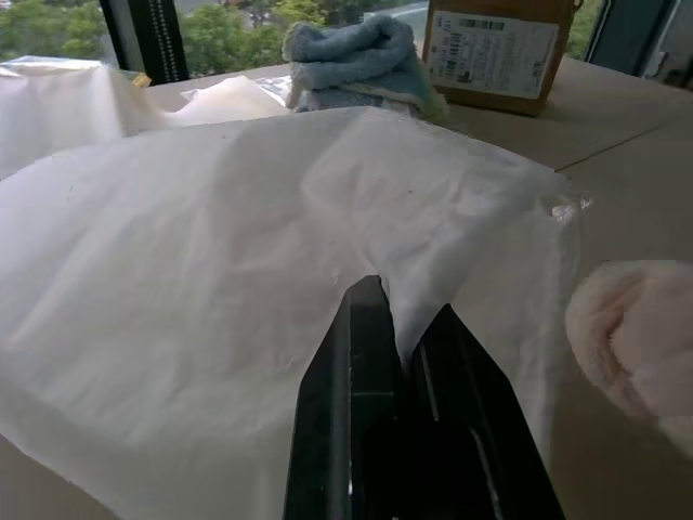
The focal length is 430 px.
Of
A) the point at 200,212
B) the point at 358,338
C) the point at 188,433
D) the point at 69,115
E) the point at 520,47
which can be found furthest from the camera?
the point at 520,47

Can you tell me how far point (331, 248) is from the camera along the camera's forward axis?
0.12 meters

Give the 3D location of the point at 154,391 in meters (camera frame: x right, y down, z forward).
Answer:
(-0.047, 0.032, 0.104)

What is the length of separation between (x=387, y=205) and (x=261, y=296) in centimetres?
4.1

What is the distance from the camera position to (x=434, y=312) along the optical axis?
0.07m

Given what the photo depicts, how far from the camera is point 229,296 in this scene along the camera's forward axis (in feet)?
0.37

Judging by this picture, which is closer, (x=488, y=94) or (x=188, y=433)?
(x=188, y=433)

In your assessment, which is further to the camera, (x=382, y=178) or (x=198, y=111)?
(x=198, y=111)

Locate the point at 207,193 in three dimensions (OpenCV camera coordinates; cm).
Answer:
(-4.5, -2.2, 13.8)

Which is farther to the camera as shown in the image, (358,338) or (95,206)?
(95,206)

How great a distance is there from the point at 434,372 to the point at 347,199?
0.07 meters

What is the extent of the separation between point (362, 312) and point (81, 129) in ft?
1.02

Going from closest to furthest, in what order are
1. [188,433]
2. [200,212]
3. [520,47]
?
[188,433] < [200,212] < [520,47]

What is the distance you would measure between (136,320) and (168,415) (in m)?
0.03

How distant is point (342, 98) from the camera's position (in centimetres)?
35.9

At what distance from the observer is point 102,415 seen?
10.0 centimetres

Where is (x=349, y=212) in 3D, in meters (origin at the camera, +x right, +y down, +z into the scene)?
(0.001, -0.014, 0.125)

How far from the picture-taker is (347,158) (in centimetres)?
13.7

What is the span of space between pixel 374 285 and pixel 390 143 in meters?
0.07

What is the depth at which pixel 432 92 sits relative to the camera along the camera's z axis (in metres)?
0.39

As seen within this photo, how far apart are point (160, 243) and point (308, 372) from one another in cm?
8.7

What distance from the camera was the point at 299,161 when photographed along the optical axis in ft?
0.46

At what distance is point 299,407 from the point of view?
62 mm
